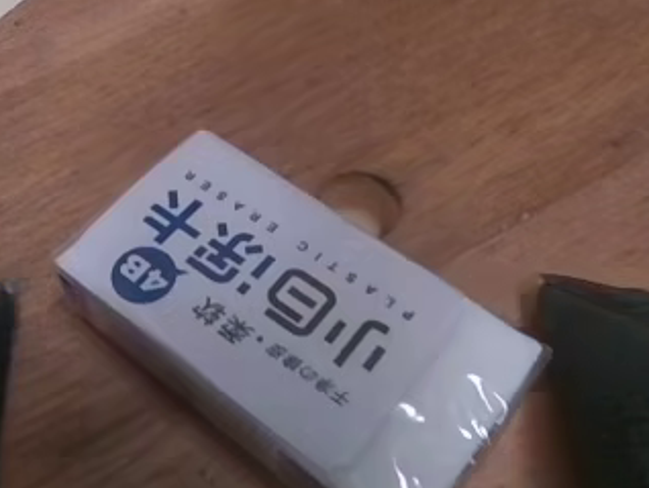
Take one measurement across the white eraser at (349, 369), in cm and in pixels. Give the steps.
Physical size: about 5.2 cm
Opposite edges: (121, 199), (474, 463)
Apparent size = sqrt((474 - 121)^2 + (463 - 199)^2) = 441 px
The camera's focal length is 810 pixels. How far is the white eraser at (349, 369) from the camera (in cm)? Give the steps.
Depth = focal length * physical size / apparent size = 810 * 5.2 / 441 = 9.6 cm
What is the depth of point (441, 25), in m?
0.134
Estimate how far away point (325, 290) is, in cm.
9.5
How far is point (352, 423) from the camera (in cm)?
8.6
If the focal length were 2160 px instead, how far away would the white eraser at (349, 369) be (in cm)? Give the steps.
Depth = focal length * physical size / apparent size = 2160 * 5.2 / 441 = 25.5 cm
